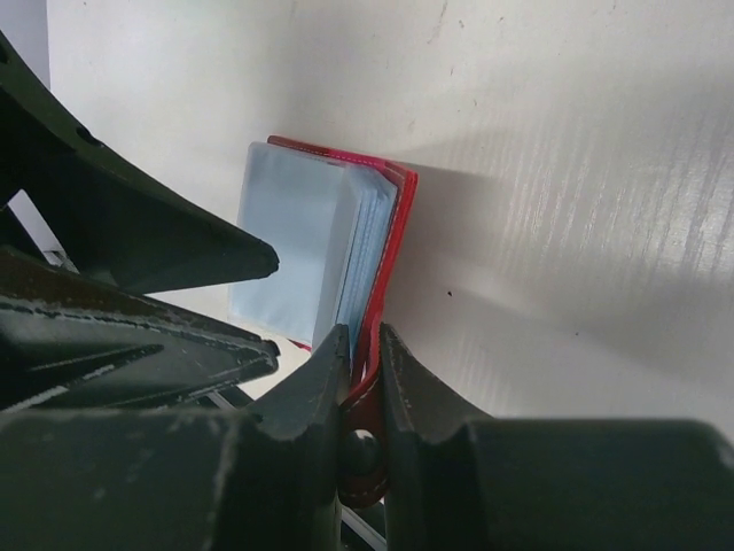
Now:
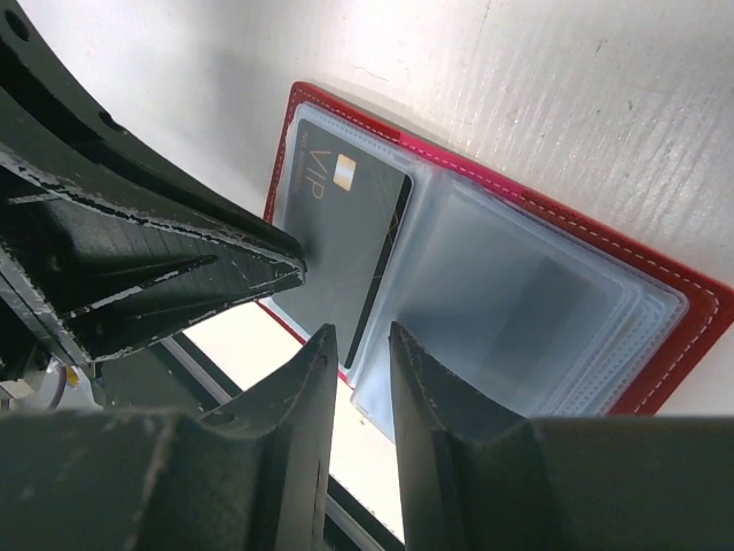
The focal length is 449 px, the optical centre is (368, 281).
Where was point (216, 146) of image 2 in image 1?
[226, 198]
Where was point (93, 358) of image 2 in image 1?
moved
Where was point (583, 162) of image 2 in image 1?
[454, 144]
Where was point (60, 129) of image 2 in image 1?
moved
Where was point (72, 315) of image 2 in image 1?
moved
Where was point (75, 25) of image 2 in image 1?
[130, 136]
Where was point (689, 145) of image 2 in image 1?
[509, 116]
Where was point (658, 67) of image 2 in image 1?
[482, 73]
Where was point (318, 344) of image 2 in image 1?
on the gripper
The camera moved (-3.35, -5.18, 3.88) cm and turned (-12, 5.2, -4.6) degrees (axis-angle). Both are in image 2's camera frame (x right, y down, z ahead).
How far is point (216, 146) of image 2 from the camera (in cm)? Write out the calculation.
Same point in image 1: (226, 198)
Lens distortion: small
Corrected for the turn = (226, 198) rotated by (12, -5.2, 4.6) degrees = (180, 76)
Disparity in y = 76 − 146 = -70 px
Pixels from centre = 76 − 281 = -205 px
Depth = (focal length × move down − pixels from centre × move ahead) / disparity = (449 × (-5.18) − (-205) × 3.88) / (-70) = (-2325.82 − (-795.4)) / (-70) = -1530.42 / (-70) = 21.9 cm
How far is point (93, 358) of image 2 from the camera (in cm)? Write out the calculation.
Same point in image 1: it moved, so can't triangulate
Depth by eye ≈ 15.3 cm
